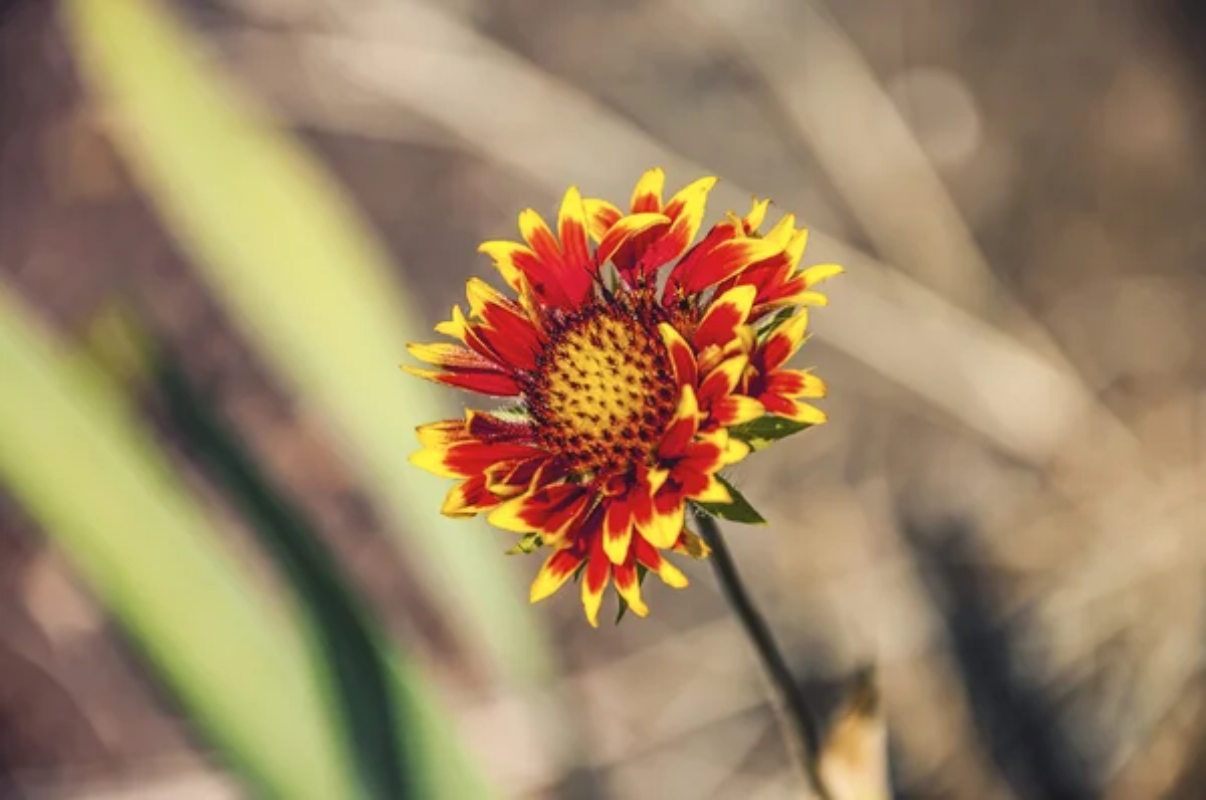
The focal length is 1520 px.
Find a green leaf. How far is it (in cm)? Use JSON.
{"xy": [766, 431], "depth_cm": 20.2}
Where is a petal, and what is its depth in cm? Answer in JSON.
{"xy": [471, 457], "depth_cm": 20.4}
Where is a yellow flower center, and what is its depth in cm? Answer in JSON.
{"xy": [604, 386], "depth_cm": 21.8}
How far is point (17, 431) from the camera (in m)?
0.25
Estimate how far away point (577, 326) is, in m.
0.22
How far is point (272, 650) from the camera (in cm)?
27.0
